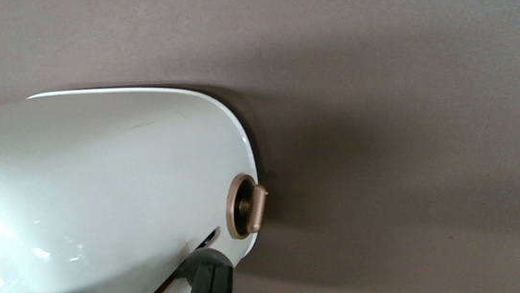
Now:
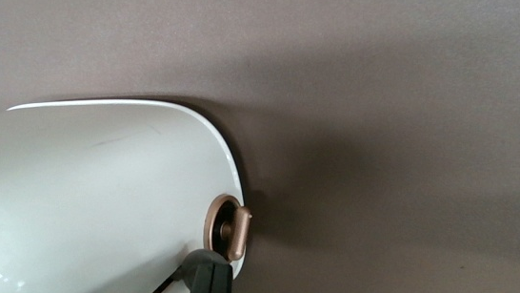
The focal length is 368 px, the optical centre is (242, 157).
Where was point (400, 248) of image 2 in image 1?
[396, 221]
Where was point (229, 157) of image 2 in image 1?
[245, 141]
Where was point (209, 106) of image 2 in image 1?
[224, 93]
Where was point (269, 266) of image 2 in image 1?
[277, 241]
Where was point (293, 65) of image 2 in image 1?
[302, 56]
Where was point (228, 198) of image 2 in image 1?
[245, 177]
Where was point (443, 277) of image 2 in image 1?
[434, 245]
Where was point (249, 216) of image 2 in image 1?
[265, 193]
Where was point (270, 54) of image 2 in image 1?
[281, 47]
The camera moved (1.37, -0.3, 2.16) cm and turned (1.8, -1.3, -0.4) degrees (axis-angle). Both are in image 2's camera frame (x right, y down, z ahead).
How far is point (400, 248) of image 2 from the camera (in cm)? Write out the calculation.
In image 1: (396, 221)
Lens distortion: small
Without the rotation = (396, 221) rotated by (-1.8, 1.3, 0.4) degrees = (406, 235)
Parallax in y = 235 - 248 = -13 px
Pixels from centre = 235 - 157 = 78 px
Depth = (focal length · move down - pixels from centre · move ahead) / parallax = (368 · (-0.3) - 78 · 2.16) / (-13) = (-110.4 - 168.48) / (-13) = -278.88 / (-13) = 21.5 cm
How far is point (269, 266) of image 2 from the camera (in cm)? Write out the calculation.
In image 1: (277, 241)
Lens distortion: small
Without the rotation = (277, 241) rotated by (-1.8, 1.3, 0.4) degrees = (285, 254)
Parallax in x = 285 - 269 = 16 px
Pixels from centre = 285 - 242 = 43 px
Depth = (focal length · move right - pixels from centre · move ahead) / parallax = (368 · 1.37 - 43 · 2.16) / 16 = (504.16 - 92.88) / 16 = 411.28 / 16 = 25.7 cm
